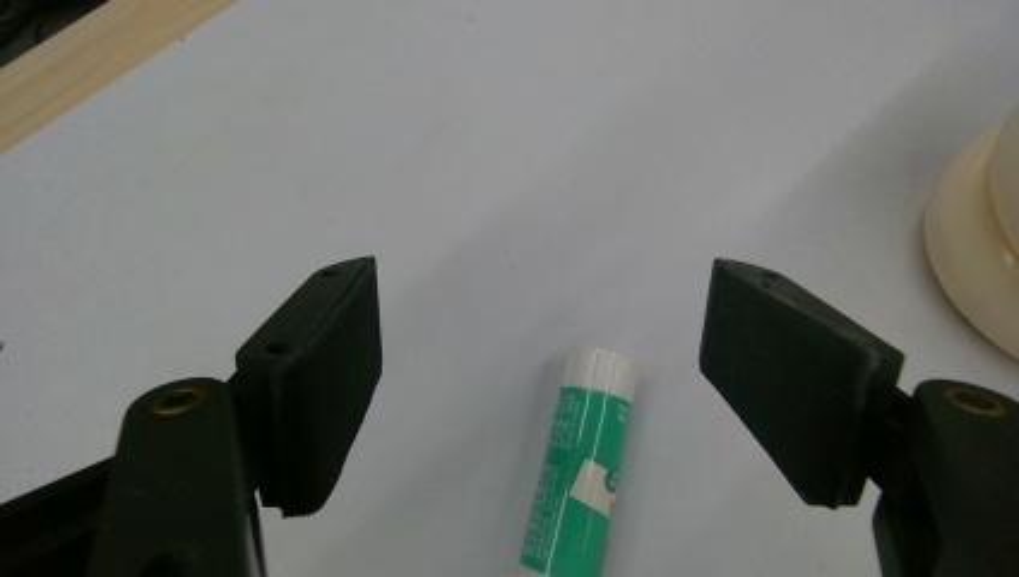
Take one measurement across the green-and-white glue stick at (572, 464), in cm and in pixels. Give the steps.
Physical size ≈ 2.4 cm
Edge pixels: (544, 459), (619, 474)
Size in pixels = √((619 − 544)² + (474 − 459)²) = 76 px
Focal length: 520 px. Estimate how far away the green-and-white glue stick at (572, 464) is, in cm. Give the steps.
Distance = focal length × physical size ÷ size in pixels = 520 × 2.4 ÷ 76 = 16.4 cm
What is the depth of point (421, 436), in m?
0.20
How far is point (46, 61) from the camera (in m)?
0.32
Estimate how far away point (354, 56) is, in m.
0.27
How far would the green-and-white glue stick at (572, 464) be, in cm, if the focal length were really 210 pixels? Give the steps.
Distance = focal length × physical size ÷ size in pixels = 210 × 2.4 ÷ 76 = 6.6 cm
